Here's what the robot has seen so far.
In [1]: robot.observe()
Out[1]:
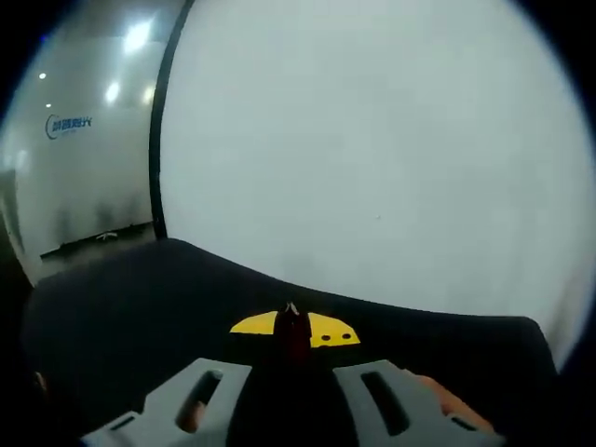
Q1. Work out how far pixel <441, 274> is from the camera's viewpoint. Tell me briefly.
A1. Maybe 0.25 metres.

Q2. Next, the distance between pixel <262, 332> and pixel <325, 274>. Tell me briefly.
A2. The distance is about 0.30 metres.

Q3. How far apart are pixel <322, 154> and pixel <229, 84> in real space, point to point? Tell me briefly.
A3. Straight line: 0.33 metres.

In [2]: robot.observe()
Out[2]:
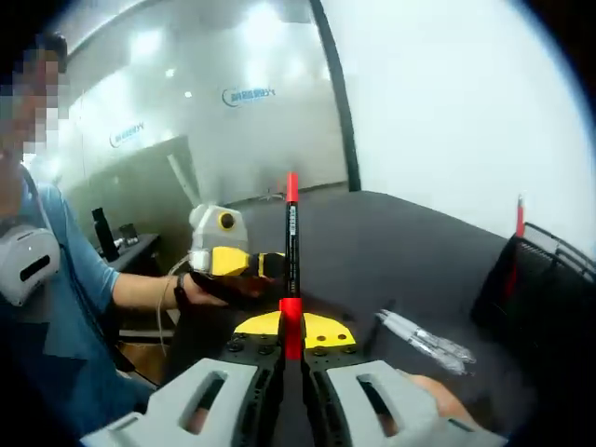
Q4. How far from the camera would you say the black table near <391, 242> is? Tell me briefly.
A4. Approximately 0.38 metres.

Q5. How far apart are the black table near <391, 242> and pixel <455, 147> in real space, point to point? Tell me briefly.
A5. Around 0.33 metres, point to point.

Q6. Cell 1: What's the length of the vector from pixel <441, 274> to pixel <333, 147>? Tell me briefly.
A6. About 0.28 metres, straight-line.

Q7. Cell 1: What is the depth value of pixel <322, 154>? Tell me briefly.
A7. The camera is 0.32 metres from pixel <322, 154>.

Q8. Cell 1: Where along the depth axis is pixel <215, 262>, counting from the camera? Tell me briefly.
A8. About 0.50 metres.

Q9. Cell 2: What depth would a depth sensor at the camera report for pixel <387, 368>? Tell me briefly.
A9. Approximately 0.05 metres.

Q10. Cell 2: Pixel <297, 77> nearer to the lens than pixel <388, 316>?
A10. nope

